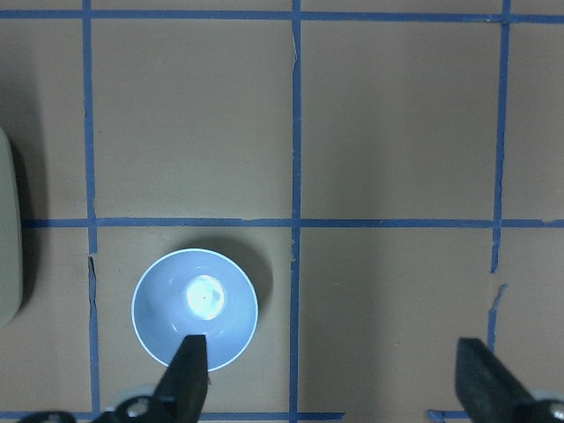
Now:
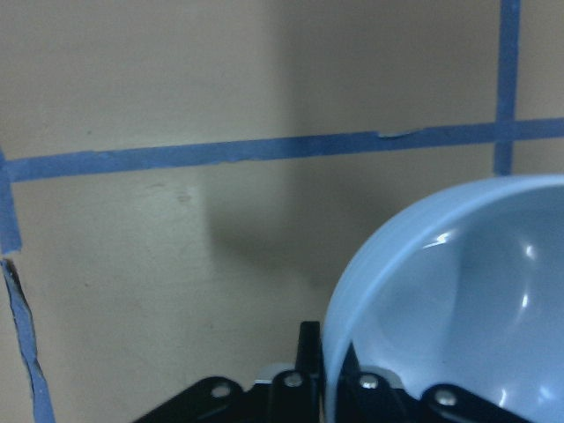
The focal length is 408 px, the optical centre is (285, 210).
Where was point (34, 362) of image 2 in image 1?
[93, 301]
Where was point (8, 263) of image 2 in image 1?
[90, 258]
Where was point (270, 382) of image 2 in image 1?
on the gripper
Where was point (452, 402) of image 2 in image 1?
on the gripper
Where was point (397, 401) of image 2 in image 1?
on the gripper
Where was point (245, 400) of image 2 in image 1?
on the gripper
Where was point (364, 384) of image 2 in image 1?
moved
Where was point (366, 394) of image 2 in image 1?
on the gripper
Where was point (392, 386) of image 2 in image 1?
on the gripper
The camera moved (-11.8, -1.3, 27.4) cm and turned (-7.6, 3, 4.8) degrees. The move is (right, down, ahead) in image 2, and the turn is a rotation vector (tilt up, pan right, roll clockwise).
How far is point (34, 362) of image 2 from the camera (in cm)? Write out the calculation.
In image 1: (93, 301)
Lens distortion: small
With the camera's turn undone = (93, 301) rotated by (7.6, -3, -4.8) degrees = (77, 264)
Shift in y = 264 - 362 = -98 px
Pixels from centre = 264 - 210 = 54 px
Depth = (focal length * move down - pixels from centre * move ahead) / shift = (408 * (-1.3) - 54 * 27.4) / (-98) = (-530.4 - 1479.6) / (-98) = -2010 / (-98) = 20.5 cm
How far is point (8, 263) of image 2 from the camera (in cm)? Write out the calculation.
In image 1: (90, 258)
Lens distortion: small
With the camera's turn undone = (90, 258) rotated by (7.6, -3, -4.8) degrees = (68, 222)
Shift in x = 68 - 8 = 60 px
Pixels from centre = 68 - 285 = -217 px
Depth = (focal length * move right - pixels from centre * move ahead) / shift = (408 * (-11.8) - (-217) * 27.4) / 60 = (-4814.4 - (-5945.8)) / 60 = 1131.4 / 60 = 18.9 cm
